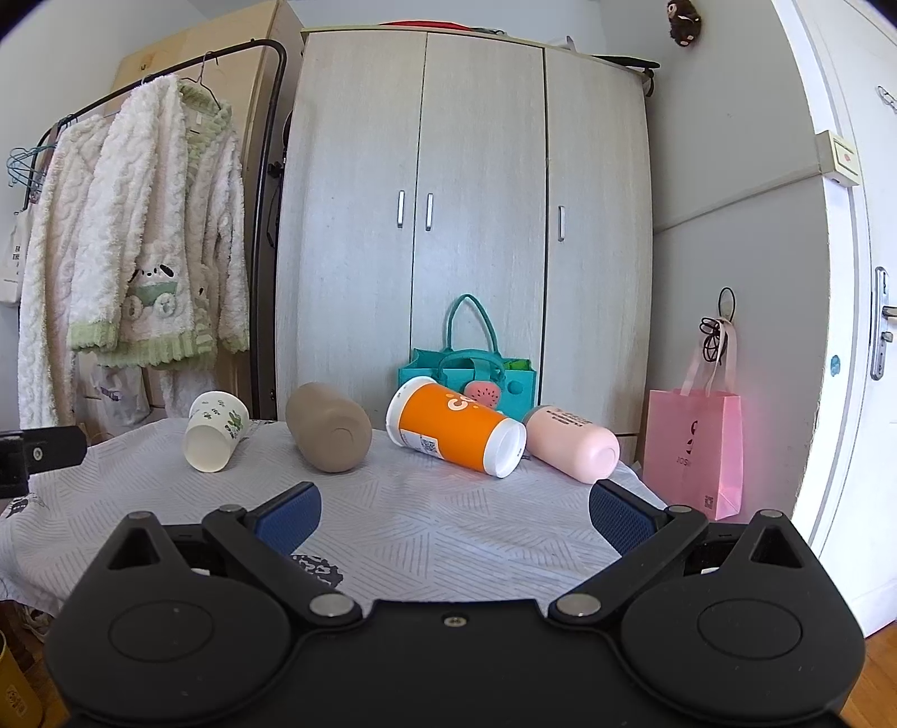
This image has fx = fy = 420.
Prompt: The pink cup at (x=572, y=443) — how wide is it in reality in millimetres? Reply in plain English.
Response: 59 mm or so.

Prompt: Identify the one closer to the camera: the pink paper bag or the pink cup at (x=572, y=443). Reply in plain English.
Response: It's the pink cup.

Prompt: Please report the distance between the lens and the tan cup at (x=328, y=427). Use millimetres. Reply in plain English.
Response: Looks like 376 mm.

